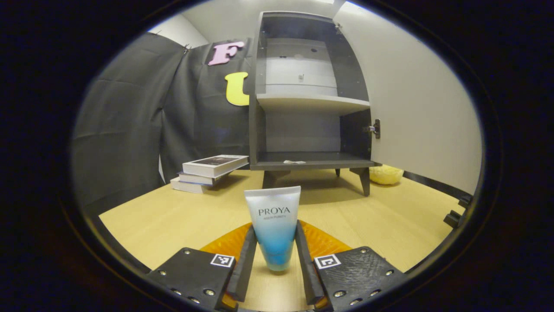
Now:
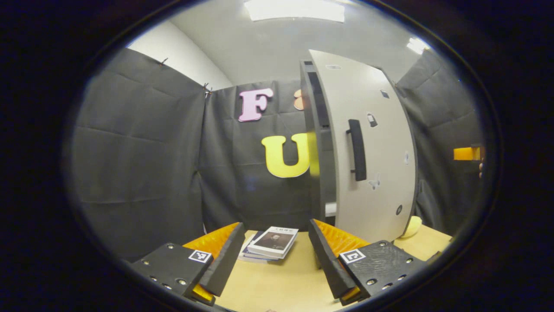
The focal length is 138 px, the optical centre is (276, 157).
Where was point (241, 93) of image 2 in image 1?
[215, 46]
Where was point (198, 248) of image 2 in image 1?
on the gripper
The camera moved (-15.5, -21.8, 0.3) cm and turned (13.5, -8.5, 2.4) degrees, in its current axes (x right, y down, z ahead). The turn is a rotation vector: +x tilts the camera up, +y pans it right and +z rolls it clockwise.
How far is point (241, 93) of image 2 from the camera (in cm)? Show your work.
In image 1: (215, 46)
Lens distortion: too large to triangulate
Estimated depth ≈ 108.5 cm
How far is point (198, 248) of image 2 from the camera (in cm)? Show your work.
In image 1: it moves with the camera, so can't triangulate
Estimated depth ≈ 7.6 cm
